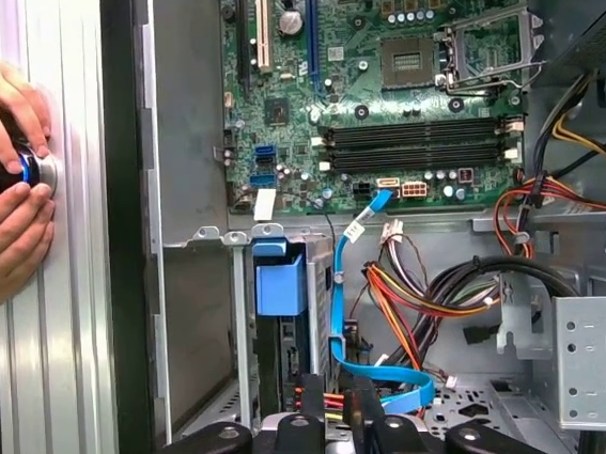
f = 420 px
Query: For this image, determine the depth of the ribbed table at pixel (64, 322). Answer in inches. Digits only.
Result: 17
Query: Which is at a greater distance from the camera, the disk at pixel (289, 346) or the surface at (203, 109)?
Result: surface at (203, 109)
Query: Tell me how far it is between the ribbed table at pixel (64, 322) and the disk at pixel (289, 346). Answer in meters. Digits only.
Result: 0.31
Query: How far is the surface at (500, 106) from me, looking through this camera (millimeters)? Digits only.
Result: 330
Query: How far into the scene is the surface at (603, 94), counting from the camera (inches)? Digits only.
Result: 13
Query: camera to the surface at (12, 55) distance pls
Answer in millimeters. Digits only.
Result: 436
